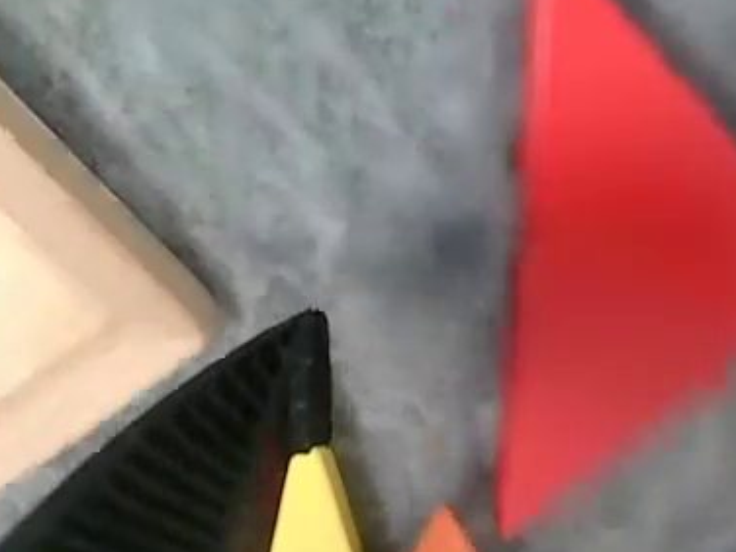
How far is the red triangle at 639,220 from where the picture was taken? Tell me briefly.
It's 12.4cm away.
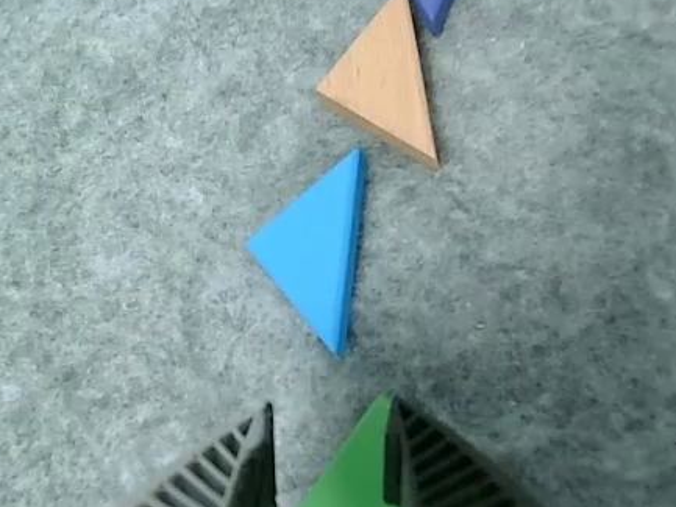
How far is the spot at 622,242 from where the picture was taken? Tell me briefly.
It's 14.5cm away.
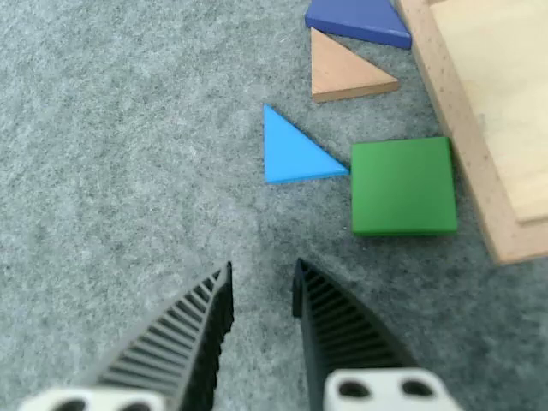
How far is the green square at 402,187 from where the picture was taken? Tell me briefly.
It's 12.8cm away.
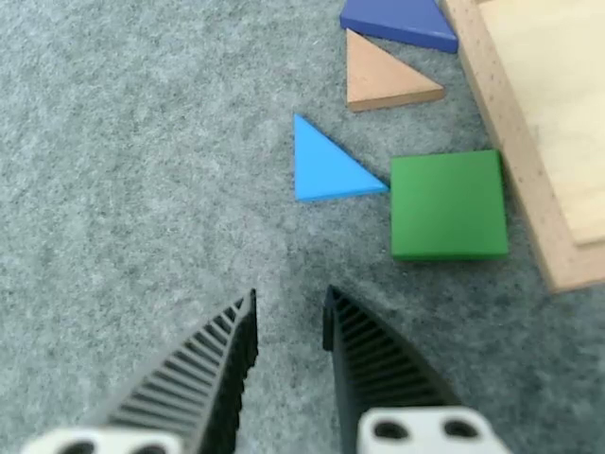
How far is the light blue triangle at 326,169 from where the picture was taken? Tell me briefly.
It's 14.4cm away.
